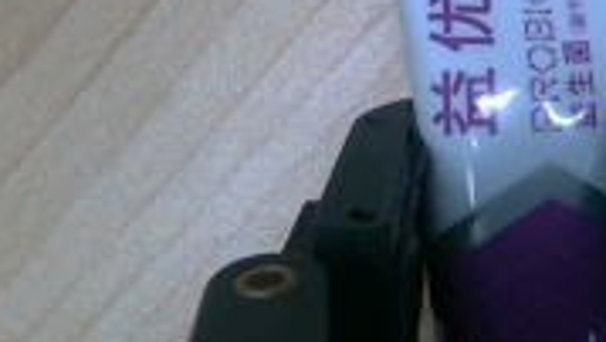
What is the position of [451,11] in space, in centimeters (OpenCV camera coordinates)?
(1.6, -1.7, 7.8)

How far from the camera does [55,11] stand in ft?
0.415

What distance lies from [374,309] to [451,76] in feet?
0.086

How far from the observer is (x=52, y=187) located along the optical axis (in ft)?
0.428

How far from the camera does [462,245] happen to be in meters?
0.079

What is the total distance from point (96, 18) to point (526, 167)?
0.078m

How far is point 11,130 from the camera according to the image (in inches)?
5.17

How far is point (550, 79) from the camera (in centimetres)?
7.6

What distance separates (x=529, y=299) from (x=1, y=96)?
94 mm

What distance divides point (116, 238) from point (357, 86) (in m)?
0.046

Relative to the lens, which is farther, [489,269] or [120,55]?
[120,55]

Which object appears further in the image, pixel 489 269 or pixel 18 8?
pixel 18 8

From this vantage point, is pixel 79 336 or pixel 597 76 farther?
pixel 79 336

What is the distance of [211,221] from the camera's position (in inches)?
4.86

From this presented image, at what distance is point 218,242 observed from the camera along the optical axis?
0.123 m

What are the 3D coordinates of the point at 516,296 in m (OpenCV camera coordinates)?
(0.022, 0.013, 0.076)

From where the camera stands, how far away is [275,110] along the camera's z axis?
11.8cm

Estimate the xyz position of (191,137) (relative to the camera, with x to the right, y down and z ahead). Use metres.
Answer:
(-0.017, -0.006, 0.123)

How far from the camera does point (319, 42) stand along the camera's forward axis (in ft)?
0.376

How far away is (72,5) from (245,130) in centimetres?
3.4
